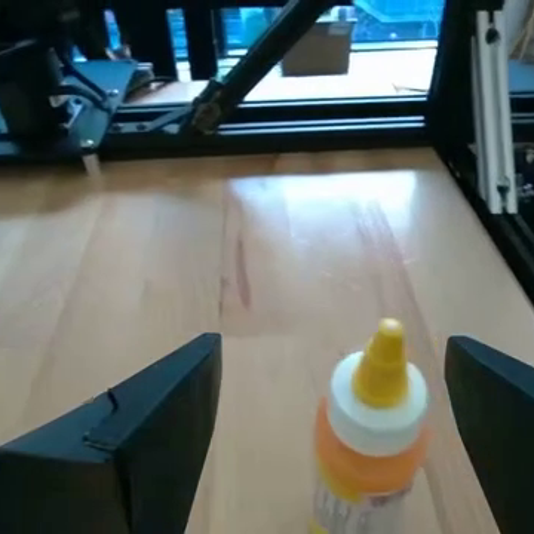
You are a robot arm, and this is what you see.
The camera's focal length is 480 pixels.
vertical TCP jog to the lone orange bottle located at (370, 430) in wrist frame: 28 mm down
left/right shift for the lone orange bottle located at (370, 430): 12 mm right
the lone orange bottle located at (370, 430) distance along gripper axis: 9 mm
